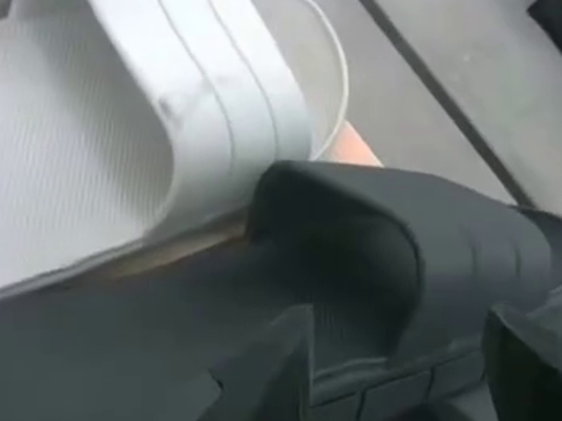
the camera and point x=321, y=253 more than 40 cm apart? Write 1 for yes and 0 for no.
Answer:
0
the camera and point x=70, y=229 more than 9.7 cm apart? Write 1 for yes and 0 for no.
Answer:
1
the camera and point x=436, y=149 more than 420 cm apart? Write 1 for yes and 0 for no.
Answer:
0
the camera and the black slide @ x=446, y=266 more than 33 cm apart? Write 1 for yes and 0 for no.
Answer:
0
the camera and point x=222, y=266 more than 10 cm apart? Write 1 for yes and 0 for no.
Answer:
1
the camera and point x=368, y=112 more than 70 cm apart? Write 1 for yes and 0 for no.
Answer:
1
